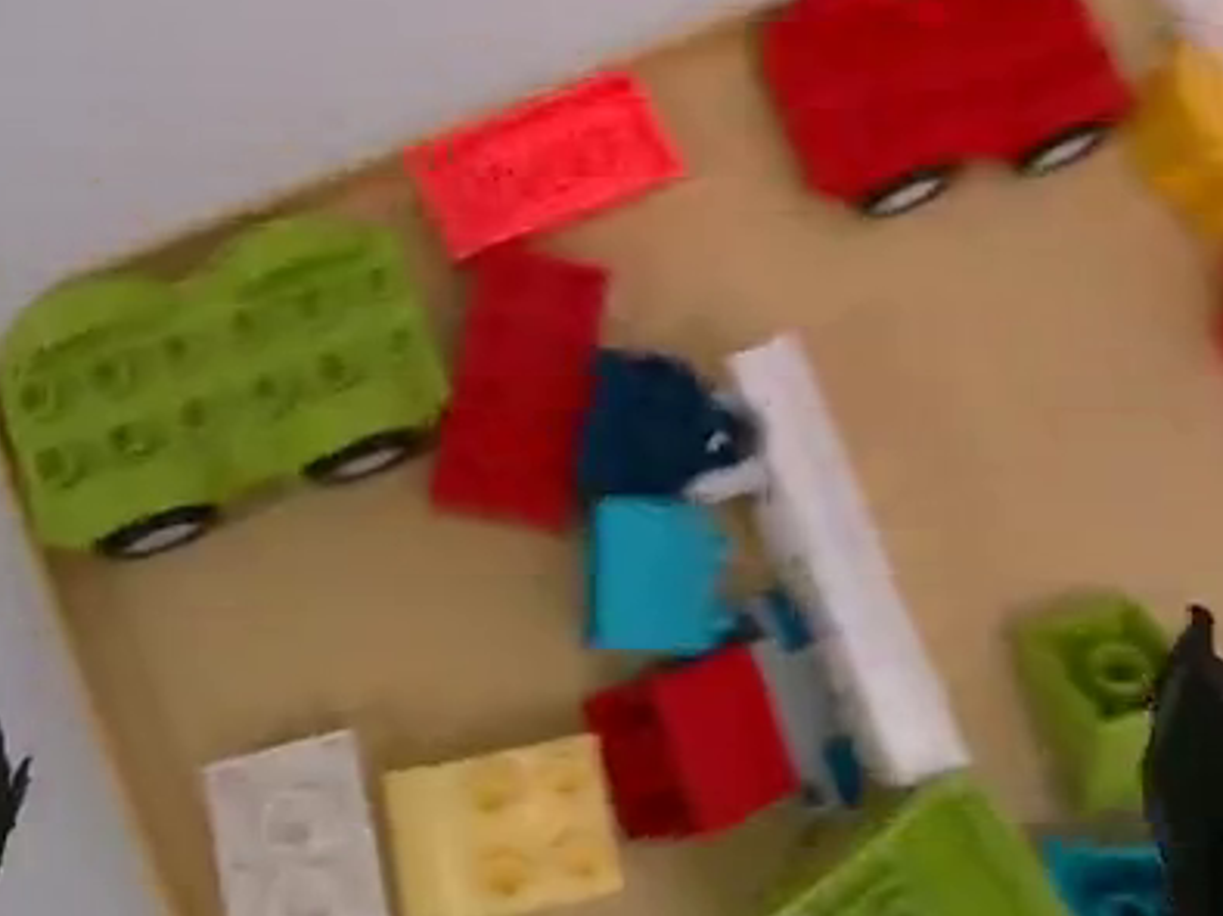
The pale block near (507,830): how wide in cm? No need to be exact. Leave out the unit.
Answer:
3
From the camera, how far is the red brick in cm? No need to be exact. Leave out the unit.
Answer:
26
What is the longest measurement of the pale block near (507,830) in cm? No need to be exact. Leave out the unit.
Answer:
5
Range to the pale block near (507,830) in cm? No need to be exact. Leave out the unit.
Answer:
26
